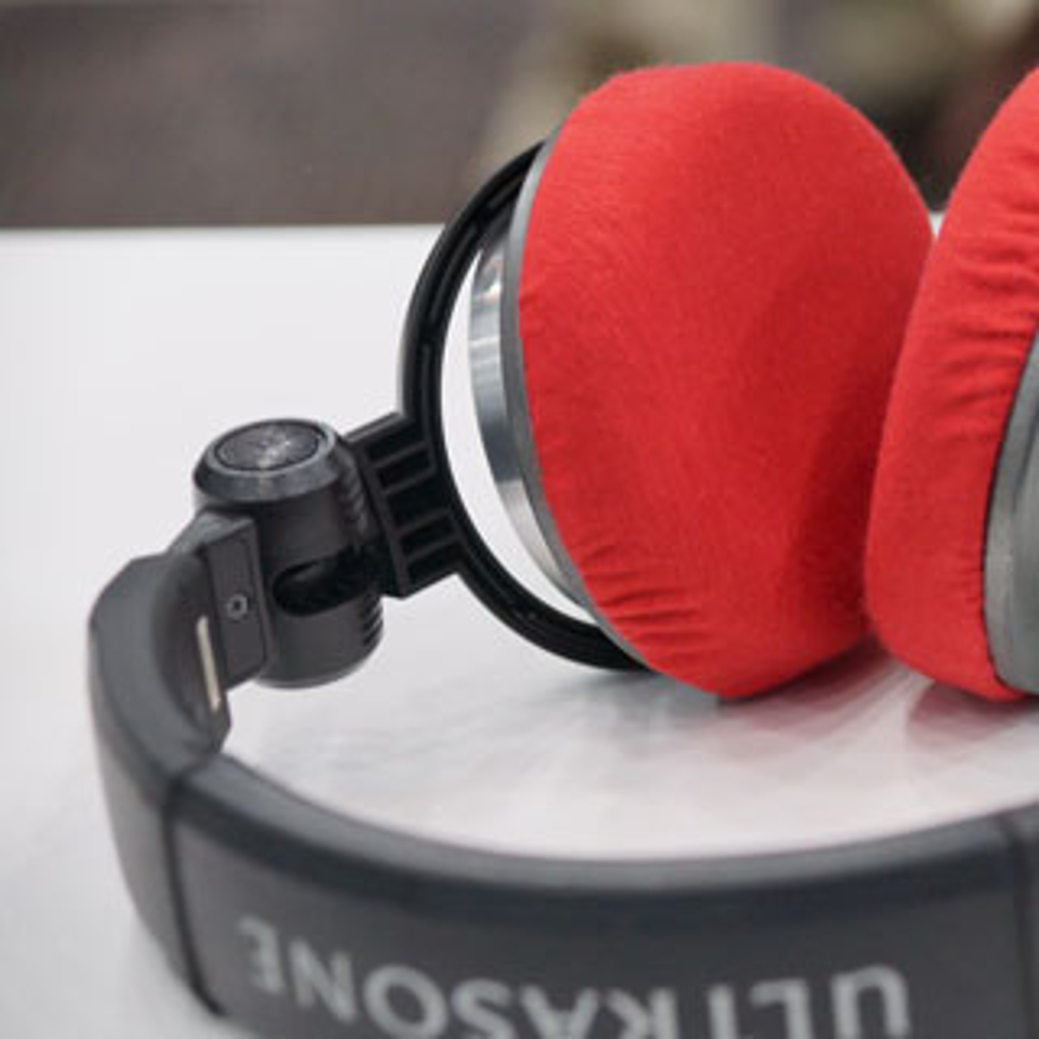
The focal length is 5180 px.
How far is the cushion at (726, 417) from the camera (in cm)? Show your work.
Opposite edges: (754, 63), (654, 672)
True size ≈ 9.5 cm
Size in pixels = √((754 − 654)² + (672 − 63)²) = 617 px
Depth = focal length × true size / size in pixels = 5180 × 9.5 / 617 = 79.8 cm
